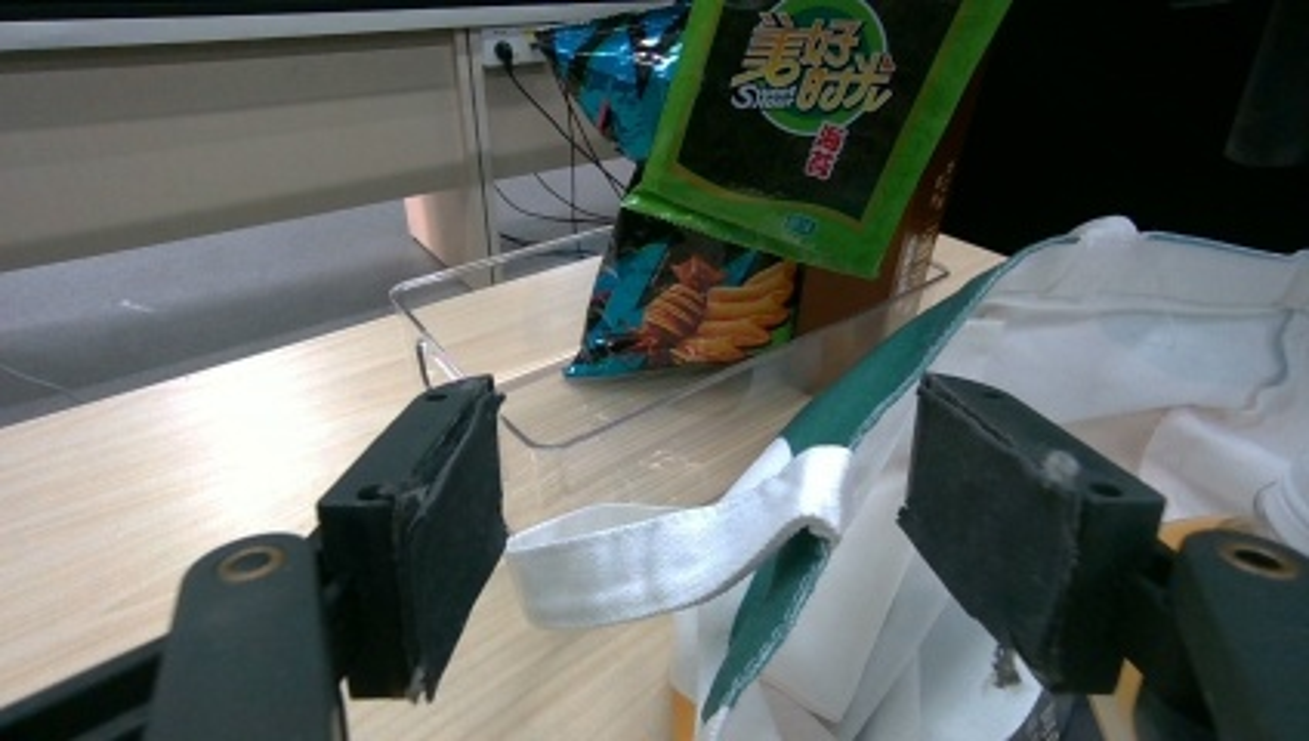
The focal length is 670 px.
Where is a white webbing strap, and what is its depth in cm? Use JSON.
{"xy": [625, 563], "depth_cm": 17.3}
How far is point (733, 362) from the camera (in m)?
0.386
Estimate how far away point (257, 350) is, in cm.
149.5
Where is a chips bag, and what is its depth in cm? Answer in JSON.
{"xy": [819, 84], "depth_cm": 26.5}
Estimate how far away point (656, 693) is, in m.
0.239
